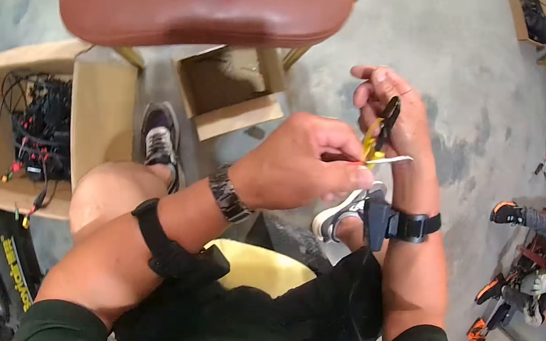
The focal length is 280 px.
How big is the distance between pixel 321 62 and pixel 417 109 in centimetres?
52.0

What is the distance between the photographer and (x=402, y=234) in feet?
1.040

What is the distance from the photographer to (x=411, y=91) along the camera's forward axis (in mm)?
295

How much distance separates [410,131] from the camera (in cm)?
28.2

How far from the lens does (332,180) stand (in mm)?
222

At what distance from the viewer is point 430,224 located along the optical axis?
0.987 feet

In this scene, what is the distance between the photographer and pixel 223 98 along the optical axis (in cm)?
67.0

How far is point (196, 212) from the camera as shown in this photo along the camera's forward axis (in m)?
0.223

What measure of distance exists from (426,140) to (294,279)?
390 millimetres

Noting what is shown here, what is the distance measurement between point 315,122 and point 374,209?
6.36 inches

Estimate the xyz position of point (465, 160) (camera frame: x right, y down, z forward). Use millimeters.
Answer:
(780, -43, 909)

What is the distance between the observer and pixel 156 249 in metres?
0.224

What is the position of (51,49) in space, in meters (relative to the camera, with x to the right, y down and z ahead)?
(-0.490, -0.277, 0.420)

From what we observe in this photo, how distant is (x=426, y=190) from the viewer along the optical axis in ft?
0.979

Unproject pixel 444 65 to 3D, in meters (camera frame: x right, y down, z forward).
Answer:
(0.621, -0.377, 0.796)
